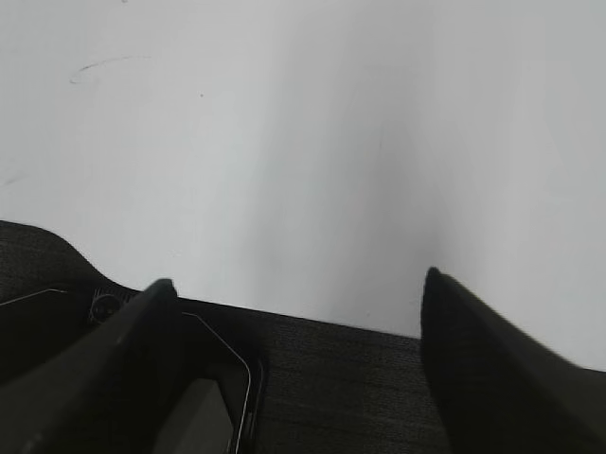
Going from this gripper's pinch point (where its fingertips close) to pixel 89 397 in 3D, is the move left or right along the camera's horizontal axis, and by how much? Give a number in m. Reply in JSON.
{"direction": "left", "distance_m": 0.031}

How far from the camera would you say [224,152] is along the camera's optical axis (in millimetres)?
276

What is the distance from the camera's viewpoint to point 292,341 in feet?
3.196

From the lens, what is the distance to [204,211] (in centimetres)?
27.1

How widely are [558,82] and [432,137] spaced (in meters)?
0.087

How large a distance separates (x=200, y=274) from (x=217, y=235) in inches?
0.95

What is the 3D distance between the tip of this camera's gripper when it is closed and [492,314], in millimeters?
47

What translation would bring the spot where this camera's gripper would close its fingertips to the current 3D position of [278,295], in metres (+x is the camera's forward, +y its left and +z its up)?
(0.145, 0.014, -0.024)

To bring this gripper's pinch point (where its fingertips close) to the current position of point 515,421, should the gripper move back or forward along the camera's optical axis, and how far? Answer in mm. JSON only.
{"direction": "back", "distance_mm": 47}

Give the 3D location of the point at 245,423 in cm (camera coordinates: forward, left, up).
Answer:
(90.0, 11.4, -41.1)

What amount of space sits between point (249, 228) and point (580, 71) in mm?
226

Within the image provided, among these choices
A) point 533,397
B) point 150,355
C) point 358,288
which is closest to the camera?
point 533,397

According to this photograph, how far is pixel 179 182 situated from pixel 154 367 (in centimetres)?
18.4

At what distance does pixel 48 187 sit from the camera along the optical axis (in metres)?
0.269

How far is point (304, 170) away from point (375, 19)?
0.347 feet

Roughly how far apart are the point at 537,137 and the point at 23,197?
305 mm

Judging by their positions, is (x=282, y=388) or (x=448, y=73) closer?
(x=448, y=73)

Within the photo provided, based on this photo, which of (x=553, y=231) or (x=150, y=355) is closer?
(x=150, y=355)

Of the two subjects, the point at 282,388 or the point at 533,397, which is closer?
the point at 533,397

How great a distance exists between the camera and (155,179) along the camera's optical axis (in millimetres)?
272

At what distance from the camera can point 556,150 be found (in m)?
0.284

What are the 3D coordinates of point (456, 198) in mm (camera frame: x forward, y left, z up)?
(278, -91, 7)

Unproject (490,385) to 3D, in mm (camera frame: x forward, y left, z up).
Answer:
(84, -33, -31)

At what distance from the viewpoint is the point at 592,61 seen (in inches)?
11.49

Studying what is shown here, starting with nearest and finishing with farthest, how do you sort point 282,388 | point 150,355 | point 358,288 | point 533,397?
point 533,397, point 150,355, point 358,288, point 282,388

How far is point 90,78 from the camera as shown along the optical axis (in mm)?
278

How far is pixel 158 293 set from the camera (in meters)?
0.105
